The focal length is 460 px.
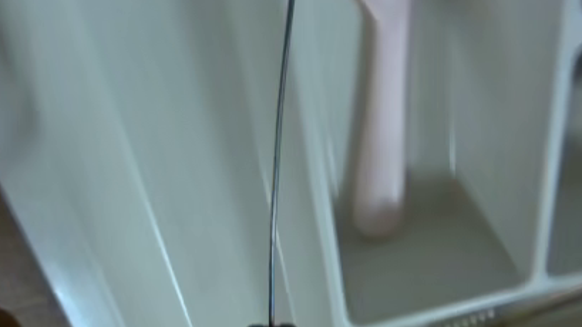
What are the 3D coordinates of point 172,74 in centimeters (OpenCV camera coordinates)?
(-4.4, -3.3, 17.3)

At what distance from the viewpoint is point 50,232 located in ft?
0.459

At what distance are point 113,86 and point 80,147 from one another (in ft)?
0.092

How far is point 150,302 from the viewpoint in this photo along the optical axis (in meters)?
0.210

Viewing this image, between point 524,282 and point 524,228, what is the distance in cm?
2.4

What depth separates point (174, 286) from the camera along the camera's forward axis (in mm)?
211

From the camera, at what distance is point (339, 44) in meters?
0.179

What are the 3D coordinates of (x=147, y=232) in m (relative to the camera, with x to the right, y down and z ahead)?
(-0.062, 0.030, 0.197)

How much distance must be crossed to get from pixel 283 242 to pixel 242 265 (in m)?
0.023

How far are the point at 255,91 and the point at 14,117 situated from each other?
84mm

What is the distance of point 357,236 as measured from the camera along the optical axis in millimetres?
211

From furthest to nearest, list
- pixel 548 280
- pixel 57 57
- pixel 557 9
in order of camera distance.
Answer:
pixel 548 280 → pixel 57 57 → pixel 557 9

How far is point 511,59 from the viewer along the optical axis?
15.6 centimetres

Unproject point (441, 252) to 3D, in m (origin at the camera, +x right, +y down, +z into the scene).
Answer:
(0.065, 0.039, 0.201)

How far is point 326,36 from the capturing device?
177mm

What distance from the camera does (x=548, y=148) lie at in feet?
0.515

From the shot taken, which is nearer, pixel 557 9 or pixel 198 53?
pixel 557 9

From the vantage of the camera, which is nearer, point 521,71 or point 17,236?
point 521,71

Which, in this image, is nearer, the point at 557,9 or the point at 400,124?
the point at 557,9

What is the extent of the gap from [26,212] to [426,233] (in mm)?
159

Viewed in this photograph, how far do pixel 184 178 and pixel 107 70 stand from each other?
51 mm

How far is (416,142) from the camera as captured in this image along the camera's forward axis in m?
0.201

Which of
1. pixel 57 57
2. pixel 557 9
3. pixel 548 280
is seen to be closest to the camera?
pixel 557 9
